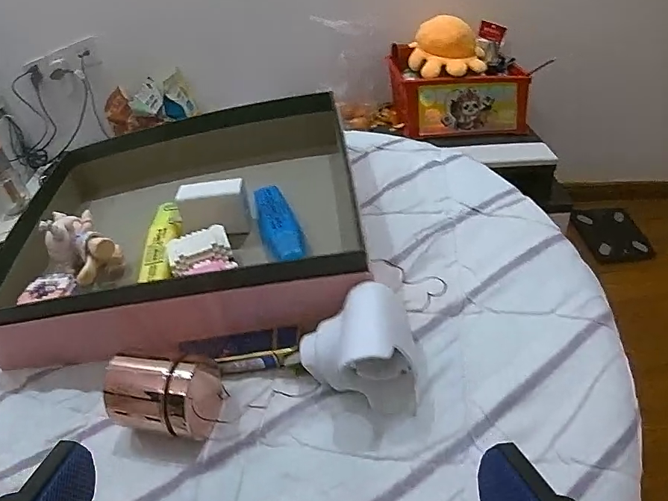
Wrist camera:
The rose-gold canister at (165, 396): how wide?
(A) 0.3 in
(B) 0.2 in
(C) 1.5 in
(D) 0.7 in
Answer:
(C) 1.5 in
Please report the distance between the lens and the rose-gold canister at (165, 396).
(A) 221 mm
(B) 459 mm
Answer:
(A) 221 mm
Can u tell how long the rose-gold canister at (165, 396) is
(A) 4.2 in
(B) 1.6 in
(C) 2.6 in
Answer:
(C) 2.6 in
